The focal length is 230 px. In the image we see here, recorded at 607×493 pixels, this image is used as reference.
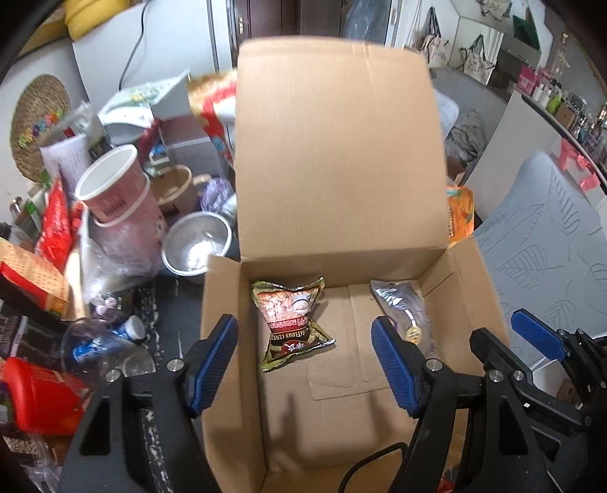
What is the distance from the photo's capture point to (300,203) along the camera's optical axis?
0.209m

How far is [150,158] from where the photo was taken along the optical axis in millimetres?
354

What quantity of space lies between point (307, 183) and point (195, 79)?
0.544 feet

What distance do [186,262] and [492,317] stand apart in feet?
1.221

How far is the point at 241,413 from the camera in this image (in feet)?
0.487

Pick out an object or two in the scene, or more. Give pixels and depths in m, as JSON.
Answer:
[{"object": "metal bowl", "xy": [197, 247], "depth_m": 0.311}, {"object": "open cardboard box", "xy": [334, 417], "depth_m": 0.215}, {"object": "brown-and-green snack packet", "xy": [294, 322], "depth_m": 0.225}]

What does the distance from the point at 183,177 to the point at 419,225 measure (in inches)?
13.09

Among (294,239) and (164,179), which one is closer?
(294,239)

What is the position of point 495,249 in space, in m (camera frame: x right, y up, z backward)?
(0.432, 0.015, -0.389)

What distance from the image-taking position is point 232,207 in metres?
0.316

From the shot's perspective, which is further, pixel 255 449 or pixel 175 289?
pixel 175 289

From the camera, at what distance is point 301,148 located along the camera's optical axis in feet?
0.651

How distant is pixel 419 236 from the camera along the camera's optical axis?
0.742 ft

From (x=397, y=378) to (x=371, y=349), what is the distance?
193 mm

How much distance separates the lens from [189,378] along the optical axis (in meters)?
0.068

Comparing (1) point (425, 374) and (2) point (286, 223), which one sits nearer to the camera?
(1) point (425, 374)

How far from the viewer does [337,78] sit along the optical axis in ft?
0.609

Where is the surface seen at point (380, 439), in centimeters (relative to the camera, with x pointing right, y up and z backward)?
(9.1, -21.3, -19.8)
